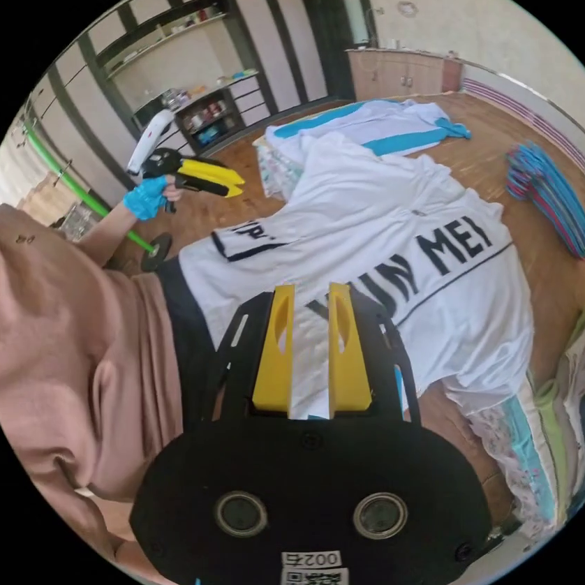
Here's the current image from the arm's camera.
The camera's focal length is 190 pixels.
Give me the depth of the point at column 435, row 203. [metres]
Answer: In this image, the depth of the point at column 435, row 203 is roughly 0.369 metres.
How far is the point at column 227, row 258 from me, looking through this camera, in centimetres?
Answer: The depth of the point at column 227, row 258 is 37.7 centimetres.
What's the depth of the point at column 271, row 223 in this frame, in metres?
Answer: From the viewpoint of this photo, the point at column 271, row 223 is 0.431 metres away.
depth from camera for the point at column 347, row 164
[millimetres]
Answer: In camera coordinates, the point at column 347, row 164 has a depth of 488 millimetres.
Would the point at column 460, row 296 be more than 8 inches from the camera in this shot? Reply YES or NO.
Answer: YES.
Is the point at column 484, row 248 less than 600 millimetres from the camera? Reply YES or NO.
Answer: YES.
